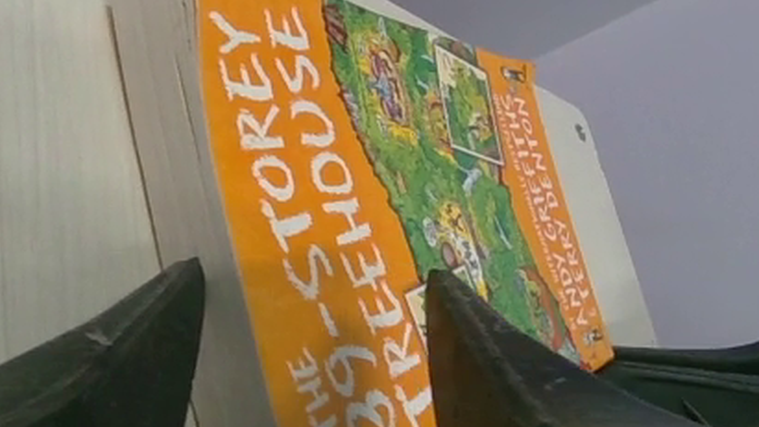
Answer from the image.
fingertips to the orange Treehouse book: 6.3cm
